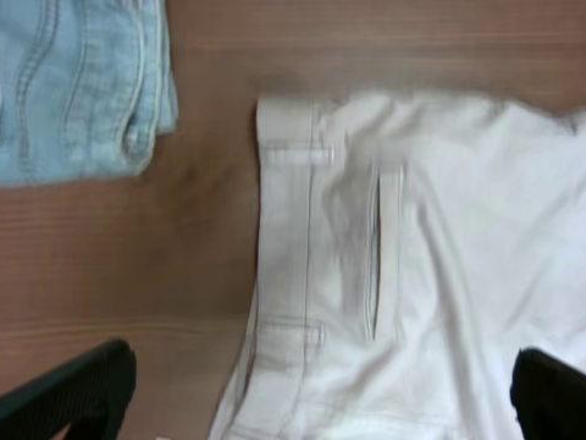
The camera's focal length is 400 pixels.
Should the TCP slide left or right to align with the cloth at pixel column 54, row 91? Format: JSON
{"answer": "left"}
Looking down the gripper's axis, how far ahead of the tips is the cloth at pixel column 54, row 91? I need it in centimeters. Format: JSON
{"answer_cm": 19.3}
